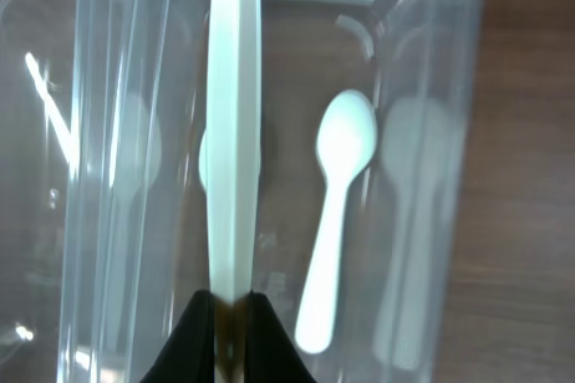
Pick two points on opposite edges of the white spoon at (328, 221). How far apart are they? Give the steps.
Physical span: about 15.8 cm
Endpoints: (301, 347), (357, 91)
Span in pixels = sqrt((357 - 301)^2 + (347 - 91)^2) = 262 px
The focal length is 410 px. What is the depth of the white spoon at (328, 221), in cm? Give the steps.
Depth = focal length * physical span / span in pixels = 410 * 15.8 / 262 = 24.7 cm
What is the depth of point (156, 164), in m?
0.261
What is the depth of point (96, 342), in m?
0.269
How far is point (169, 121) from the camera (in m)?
0.259
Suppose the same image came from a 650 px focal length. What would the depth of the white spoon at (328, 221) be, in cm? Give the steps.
Depth = focal length * physical span / span in pixels = 650 * 15.8 / 262 = 39.2 cm
